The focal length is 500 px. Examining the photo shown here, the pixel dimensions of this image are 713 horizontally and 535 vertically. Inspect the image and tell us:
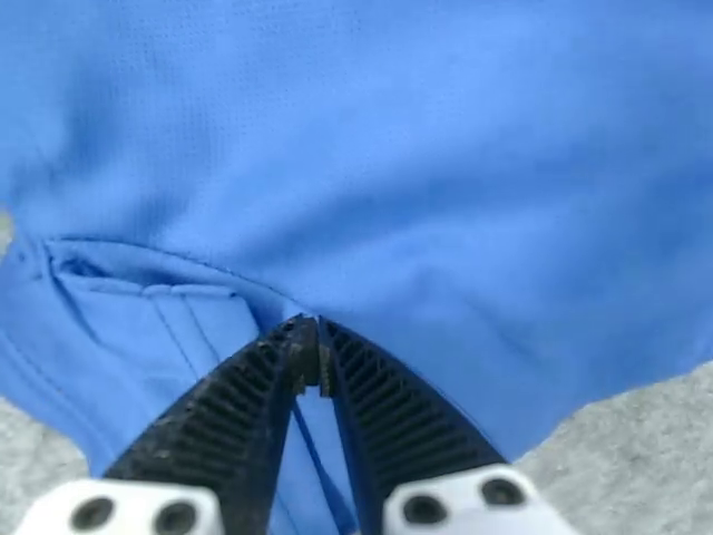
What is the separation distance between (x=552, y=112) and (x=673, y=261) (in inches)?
2.10

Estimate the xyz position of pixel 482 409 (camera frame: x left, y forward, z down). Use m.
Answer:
(-0.038, 0.143, 0.042)

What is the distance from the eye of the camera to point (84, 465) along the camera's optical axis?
14.8 centimetres

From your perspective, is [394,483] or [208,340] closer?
[394,483]

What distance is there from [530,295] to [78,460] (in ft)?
0.446

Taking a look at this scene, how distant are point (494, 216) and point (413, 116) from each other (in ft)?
0.106

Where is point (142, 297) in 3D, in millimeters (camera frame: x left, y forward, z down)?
(51, 125, 9)

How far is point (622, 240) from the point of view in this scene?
0.428ft

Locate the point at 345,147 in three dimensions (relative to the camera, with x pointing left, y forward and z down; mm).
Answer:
(1, 117, -26)

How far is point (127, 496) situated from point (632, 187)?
0.126m

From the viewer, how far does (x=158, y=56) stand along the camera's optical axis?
110mm

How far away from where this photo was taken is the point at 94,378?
13.1 cm

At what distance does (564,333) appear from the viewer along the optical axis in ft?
0.451

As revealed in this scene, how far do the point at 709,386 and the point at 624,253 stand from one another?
0.065 metres

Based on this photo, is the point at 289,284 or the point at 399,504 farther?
the point at 289,284

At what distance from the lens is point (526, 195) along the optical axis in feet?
0.407

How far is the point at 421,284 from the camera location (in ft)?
0.426

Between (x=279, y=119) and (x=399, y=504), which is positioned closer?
(x=399, y=504)

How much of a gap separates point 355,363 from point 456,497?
4.1 cm

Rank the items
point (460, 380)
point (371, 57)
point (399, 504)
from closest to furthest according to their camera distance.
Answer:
point (399, 504)
point (371, 57)
point (460, 380)

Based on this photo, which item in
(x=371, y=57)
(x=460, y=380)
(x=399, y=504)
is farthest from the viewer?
(x=460, y=380)

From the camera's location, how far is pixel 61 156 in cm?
11.4

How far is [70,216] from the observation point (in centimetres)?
11.9
